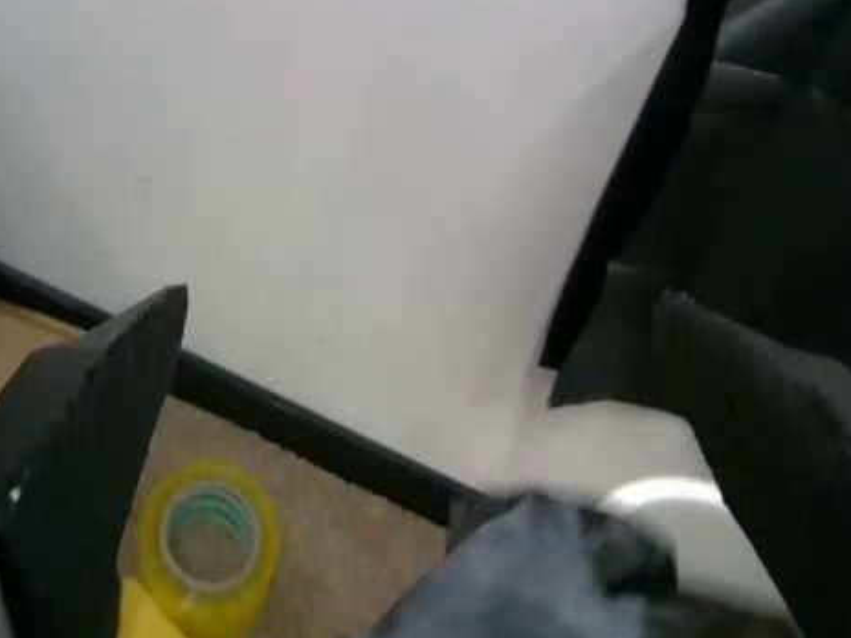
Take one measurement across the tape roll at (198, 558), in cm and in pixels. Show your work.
Real size ≈ 11.7 cm
Edges: (140, 558), (277, 558)
Size in pixels = 277 − 140 = 137 px
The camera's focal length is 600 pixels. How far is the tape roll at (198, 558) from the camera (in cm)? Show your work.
Depth = focal length × real size / size in pixels = 600 × 11.7 / 137 = 51.2 cm
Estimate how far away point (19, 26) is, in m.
0.508
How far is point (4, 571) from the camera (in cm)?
7.3
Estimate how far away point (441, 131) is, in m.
0.482
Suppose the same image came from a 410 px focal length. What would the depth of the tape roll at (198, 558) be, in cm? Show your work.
Depth = focal length × real size / size in pixels = 410 × 11.7 / 137 = 35.0 cm
